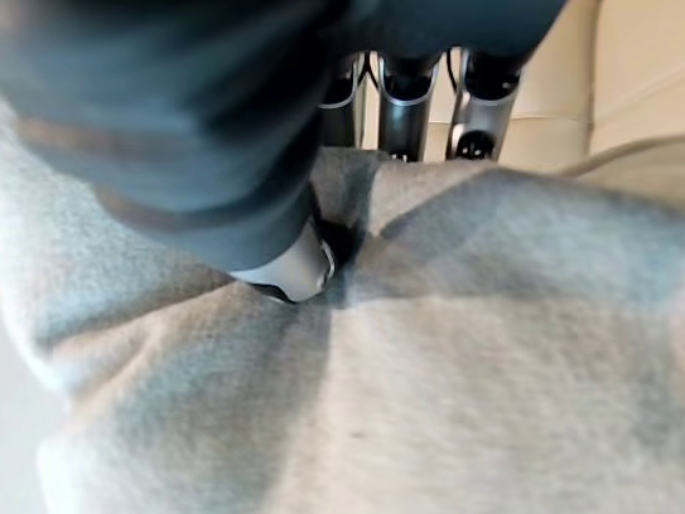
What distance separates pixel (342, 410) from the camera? approximately 9.6 centimeters
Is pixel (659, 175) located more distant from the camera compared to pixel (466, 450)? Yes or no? yes
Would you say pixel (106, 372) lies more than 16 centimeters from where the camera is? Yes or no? no
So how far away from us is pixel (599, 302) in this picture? approximately 9.7 centimeters
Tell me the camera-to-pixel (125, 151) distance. approximately 5.2 centimeters
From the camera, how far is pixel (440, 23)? approximately 7.0 centimeters
